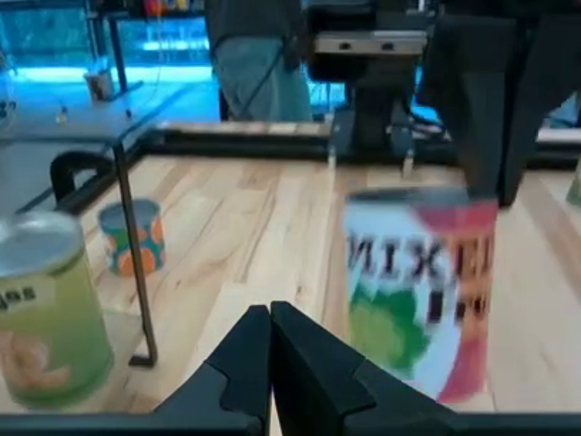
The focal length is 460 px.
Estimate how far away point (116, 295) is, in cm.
44.0
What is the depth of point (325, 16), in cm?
22.3
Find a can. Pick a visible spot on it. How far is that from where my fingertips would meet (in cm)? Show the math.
Where the fingertips would meet: at (266, 324), depth ≈ 11.0 cm
Can: at (22, 265), depth ≈ 23.0 cm
Ahead = object depth − fingertip depth = 23.0 − 11.0 = 12.0 cm
Right of the fingertips ≈ -11.1 cm
Down from the fingertips ≈ -0.8 cm
Total distance = √(ahead² + right² + down²) = √(12.0² + (-11.1)² + (-0.8)²) = 16.4 cm
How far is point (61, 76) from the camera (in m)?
4.926
